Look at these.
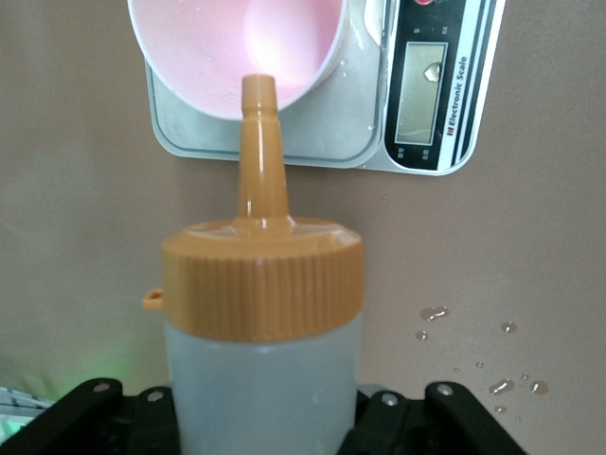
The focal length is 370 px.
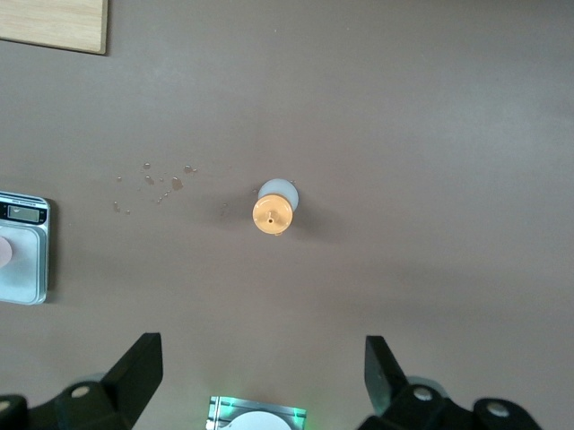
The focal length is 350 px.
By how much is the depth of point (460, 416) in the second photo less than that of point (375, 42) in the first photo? 87 millimeters
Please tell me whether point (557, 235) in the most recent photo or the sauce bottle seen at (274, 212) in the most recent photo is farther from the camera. point (557, 235) in the most recent photo
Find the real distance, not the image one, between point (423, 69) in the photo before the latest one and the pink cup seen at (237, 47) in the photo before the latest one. 101 millimeters
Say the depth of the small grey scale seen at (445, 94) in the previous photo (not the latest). 203 millimeters
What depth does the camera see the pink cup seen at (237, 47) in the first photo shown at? 188 millimeters
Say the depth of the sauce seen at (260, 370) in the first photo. 80 millimeters
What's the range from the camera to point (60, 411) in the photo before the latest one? 92 millimeters
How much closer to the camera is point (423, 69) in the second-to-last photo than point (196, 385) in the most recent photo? 492 millimeters
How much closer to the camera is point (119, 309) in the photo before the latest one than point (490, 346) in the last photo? 309 millimeters
